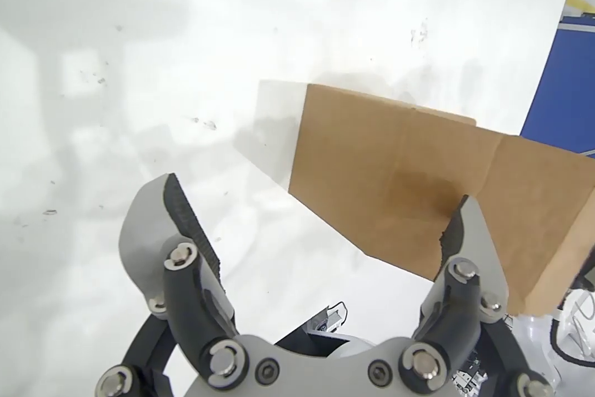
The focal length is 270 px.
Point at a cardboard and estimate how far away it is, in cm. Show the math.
Pixel: (366, 152)
Edge pixels: (425, 277), (474, 124)
Apparent size = sqrt((474 - 425)^2 + (277 - 124)^2) = 161 px
Actual size: about 8.0 cm
Distance from the camera = focal length * actual size / apparent size = 270 * 8.0 / 161 = 13.4 cm
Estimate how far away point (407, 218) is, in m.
0.140
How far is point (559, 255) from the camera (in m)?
0.116
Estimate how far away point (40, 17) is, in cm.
8.6
